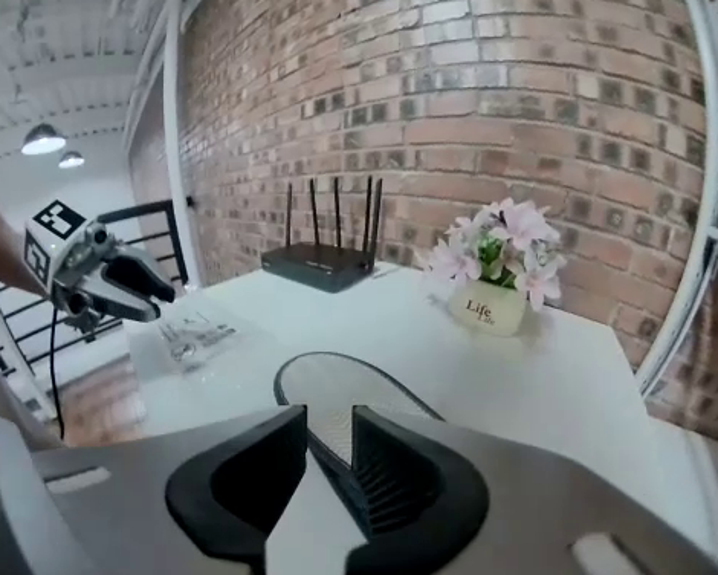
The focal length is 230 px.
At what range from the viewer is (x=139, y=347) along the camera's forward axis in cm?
25.8

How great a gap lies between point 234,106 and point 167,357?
113.2 cm

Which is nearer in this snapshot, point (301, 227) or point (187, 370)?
point (187, 370)

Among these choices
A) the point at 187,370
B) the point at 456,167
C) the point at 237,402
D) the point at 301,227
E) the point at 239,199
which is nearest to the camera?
the point at 237,402

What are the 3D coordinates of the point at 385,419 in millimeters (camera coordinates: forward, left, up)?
(97, -13, -60)

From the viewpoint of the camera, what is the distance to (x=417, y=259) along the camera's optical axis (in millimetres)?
597

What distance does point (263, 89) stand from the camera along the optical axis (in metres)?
0.689

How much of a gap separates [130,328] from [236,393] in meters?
0.291

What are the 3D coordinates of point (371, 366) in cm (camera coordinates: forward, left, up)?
(27.8, -1.7, -9.7)

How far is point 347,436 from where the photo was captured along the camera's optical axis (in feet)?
0.611

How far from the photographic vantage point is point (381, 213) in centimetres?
61.5

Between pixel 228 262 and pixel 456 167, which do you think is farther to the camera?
pixel 228 262

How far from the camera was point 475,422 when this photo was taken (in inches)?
8.27

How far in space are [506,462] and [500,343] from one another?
12.68 inches

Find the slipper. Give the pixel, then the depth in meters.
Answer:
(335, 373), 0.259 meters

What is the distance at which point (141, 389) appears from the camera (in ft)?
0.641

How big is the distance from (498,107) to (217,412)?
2.238ft

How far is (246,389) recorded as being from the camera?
230 mm
